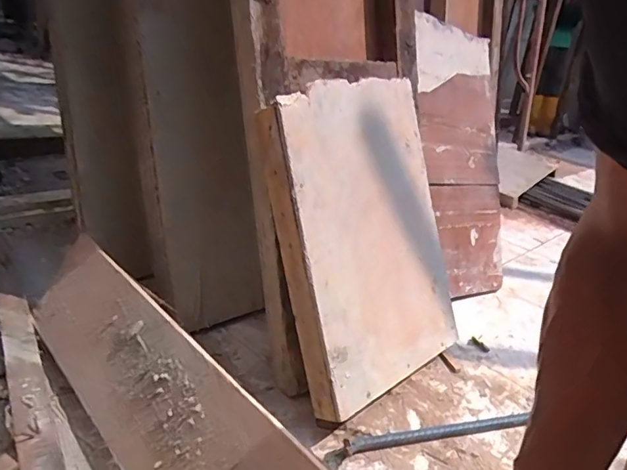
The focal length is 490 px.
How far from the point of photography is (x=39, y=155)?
5.328 feet

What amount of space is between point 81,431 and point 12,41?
209.8 cm

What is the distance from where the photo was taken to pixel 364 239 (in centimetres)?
91.8

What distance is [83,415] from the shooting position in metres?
0.841

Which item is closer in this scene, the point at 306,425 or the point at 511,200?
the point at 306,425

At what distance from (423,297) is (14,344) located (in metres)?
0.744

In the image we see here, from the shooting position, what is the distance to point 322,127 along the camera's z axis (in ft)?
2.818

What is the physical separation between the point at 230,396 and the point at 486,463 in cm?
50.5

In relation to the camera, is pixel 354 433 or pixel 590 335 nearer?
pixel 590 335

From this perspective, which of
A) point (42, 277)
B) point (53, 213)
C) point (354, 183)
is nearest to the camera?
point (354, 183)

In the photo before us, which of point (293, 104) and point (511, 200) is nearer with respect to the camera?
point (293, 104)

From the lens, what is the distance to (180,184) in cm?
124.1

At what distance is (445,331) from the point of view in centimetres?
105.3

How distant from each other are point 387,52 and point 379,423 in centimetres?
75.4

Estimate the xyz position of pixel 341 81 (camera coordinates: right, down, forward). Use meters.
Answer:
(0.052, -0.286, 0.916)

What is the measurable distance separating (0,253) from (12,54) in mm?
1445

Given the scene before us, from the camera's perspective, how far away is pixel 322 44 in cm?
100.6

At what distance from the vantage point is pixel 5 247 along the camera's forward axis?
119.4cm

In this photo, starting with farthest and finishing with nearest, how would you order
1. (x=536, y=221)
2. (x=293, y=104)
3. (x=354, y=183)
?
(x=536, y=221) > (x=354, y=183) > (x=293, y=104)

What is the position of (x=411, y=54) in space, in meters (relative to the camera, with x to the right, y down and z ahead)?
(0.218, -0.401, 1.082)

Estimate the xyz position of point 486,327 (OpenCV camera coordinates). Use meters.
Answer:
(0.450, 0.241, 1.251)

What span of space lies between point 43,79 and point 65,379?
178.4 centimetres

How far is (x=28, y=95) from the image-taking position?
2.037 meters
